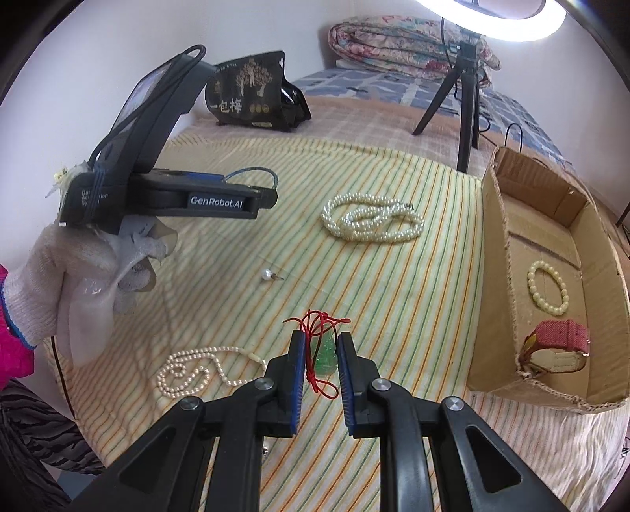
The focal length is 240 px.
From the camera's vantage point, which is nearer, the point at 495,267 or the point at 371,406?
the point at 371,406

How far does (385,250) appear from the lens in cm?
20.0

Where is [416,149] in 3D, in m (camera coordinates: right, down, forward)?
(0.145, -0.184, 0.299)

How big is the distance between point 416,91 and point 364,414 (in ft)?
2.75

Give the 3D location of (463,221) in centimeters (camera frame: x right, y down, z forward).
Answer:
(14.9, -5.4, 21.0)

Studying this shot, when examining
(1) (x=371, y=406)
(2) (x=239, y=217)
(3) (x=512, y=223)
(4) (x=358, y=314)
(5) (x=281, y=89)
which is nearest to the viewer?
(1) (x=371, y=406)

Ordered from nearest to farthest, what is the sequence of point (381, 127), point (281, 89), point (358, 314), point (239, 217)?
point (239, 217) → point (358, 314) → point (281, 89) → point (381, 127)

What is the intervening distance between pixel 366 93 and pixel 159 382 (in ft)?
2.34

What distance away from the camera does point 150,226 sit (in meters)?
0.13

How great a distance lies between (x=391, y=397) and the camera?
0.218 feet

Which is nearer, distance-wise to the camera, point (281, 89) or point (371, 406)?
point (371, 406)

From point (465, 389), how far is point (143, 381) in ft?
0.83

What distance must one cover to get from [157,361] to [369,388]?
18.0cm

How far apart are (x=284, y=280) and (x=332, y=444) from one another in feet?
0.42

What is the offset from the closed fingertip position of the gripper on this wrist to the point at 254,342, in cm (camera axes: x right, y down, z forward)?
(-4.6, 1.2, 3.8)

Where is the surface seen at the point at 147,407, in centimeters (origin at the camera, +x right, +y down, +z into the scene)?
(-14.0, 11.0, 14.1)

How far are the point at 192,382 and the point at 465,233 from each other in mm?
271

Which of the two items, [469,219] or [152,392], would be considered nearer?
[152,392]

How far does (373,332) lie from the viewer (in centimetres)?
16.3

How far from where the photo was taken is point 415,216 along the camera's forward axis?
212 mm

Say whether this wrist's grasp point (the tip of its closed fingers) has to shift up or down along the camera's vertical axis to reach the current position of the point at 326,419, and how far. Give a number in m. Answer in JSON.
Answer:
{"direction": "down", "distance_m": 0.055}

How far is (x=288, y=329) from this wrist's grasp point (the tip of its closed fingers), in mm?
47

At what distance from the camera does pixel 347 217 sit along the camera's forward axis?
217 mm

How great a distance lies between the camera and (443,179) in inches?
9.85

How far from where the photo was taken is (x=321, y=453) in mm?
122

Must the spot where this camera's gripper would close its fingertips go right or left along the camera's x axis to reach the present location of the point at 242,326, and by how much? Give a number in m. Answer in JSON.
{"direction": "left", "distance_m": 0.058}

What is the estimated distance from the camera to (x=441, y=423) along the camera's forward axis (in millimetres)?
57
